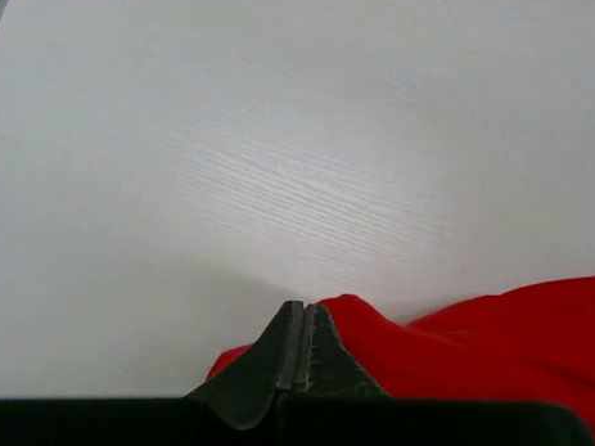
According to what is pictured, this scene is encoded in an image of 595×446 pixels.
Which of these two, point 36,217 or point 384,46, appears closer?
point 36,217

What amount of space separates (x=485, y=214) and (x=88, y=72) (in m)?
0.335

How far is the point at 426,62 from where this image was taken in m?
0.436

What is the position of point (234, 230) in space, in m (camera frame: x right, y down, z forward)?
(-0.048, 0.006, 0.391)

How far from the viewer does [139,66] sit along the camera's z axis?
39.8cm

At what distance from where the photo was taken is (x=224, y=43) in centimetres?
41.0

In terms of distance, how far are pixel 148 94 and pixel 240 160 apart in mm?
85

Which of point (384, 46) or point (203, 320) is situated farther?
point (384, 46)

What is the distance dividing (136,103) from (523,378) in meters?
0.362

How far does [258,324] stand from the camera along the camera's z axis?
15.15 inches

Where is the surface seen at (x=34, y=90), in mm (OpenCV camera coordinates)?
(-191, -96, 383)

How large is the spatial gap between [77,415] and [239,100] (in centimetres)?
38.9

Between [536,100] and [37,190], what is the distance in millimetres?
418

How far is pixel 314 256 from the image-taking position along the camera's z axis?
39.8 cm

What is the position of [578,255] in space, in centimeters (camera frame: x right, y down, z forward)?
(25.3, 2.8, 43.6)

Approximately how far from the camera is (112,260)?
375mm

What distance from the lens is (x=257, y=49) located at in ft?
1.358

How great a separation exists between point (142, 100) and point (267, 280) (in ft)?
0.545

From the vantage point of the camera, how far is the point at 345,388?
83 millimetres

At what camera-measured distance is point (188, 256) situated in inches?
15.10
